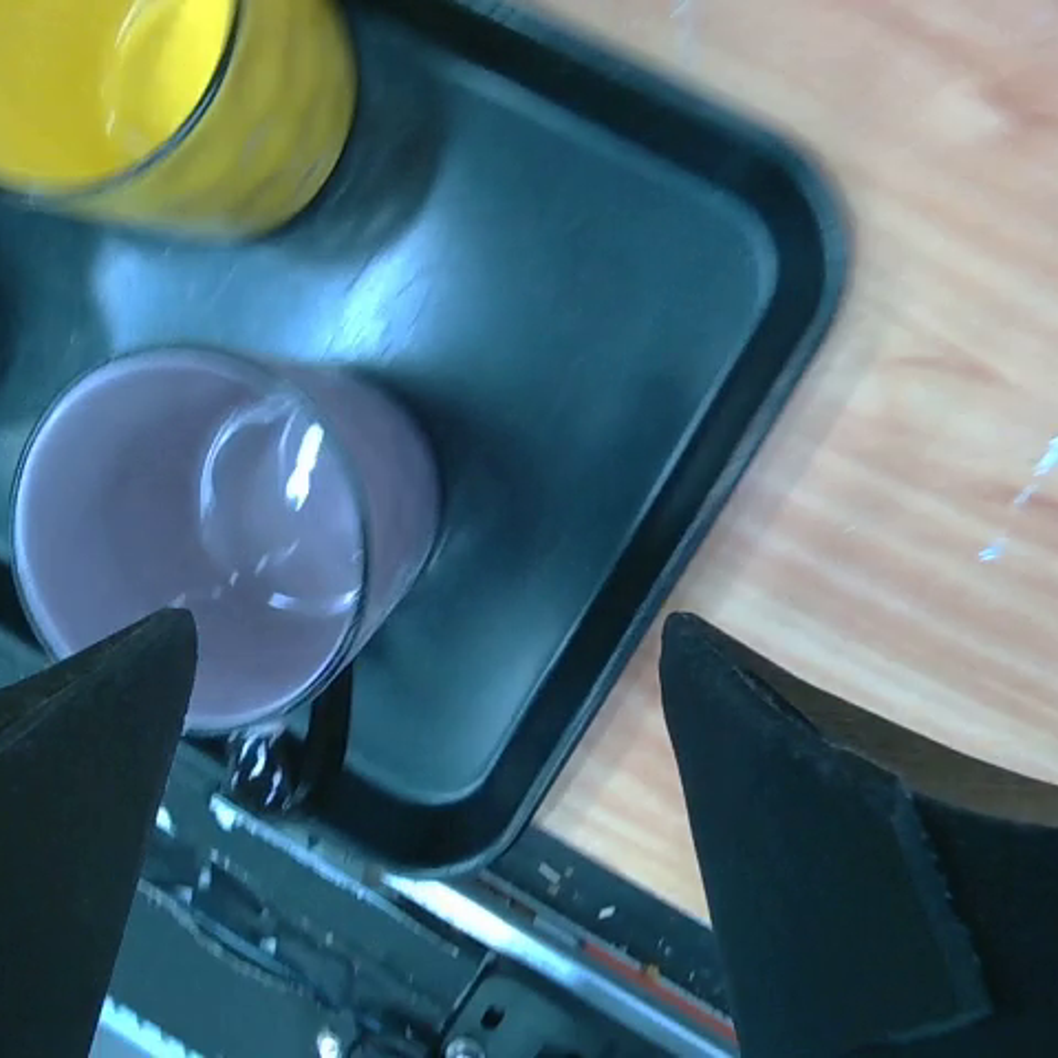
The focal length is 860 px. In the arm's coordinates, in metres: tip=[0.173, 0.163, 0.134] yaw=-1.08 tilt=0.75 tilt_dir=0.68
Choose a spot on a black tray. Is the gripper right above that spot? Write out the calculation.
Black tray: pixel (567, 254)
Where the gripper would land: (507, 536)
Offset right in the image ≈ 0.017 m
Offset up in the image ≈ 0.084 m
Image right, in the arm's axes = (cos(yaw), sin(yaw)) = (cos(-1.08), sin(-1.08)) = (0.471, -0.882)
Image up, in the arm's axes = (-sin(yaw), cos(yaw)) = (0.882, 0.471)
Move = offset right · image right + offset up · image up = 0.017 · (0.471, -0.882) + 0.084 · (0.882, 0.471) = (0.082, 0.025) m
Target = tip + move = (0.173, 0.163) + (0.082, 0.025) = (0.255, 0.188) m
Length of the move = √(0.082² + 0.025²) = 0.086 m
Lined up (within 0.02 m)? 0.086 ≥ 0.02, so no
